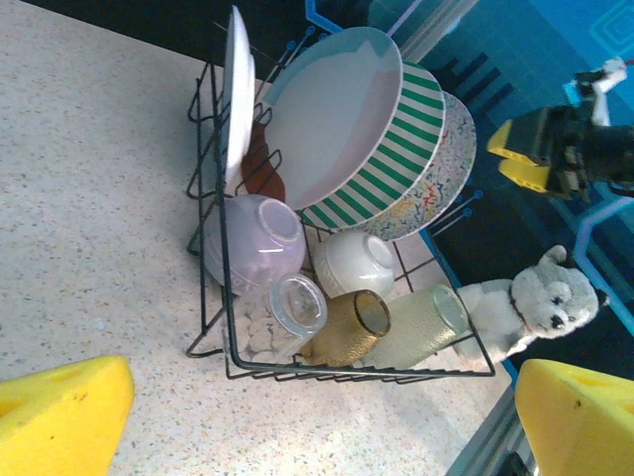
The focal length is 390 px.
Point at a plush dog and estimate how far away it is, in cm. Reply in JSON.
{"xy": [535, 302], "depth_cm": 56.2}
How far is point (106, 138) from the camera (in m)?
0.42
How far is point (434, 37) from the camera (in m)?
0.82
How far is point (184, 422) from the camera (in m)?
0.31
